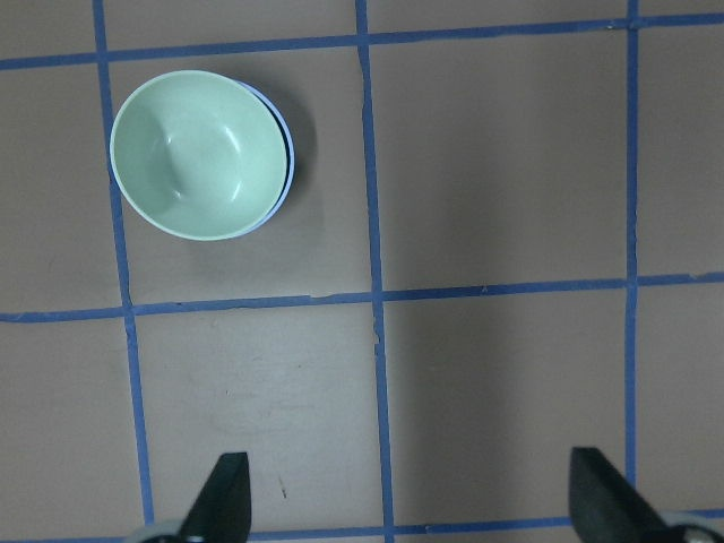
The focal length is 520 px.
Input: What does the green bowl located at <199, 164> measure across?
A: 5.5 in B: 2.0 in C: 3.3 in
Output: A
